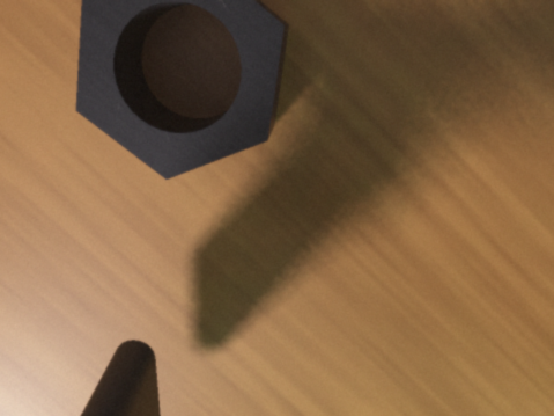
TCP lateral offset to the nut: left 39 millimetres
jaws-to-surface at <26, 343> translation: left 71 millimetres, up 2 millimetres and forward 12 millimetres
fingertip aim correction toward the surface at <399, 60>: right 6 millimetres and up 61 millimetres
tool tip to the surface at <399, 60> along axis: 13 millimetres
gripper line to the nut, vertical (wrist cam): up 54 millimetres
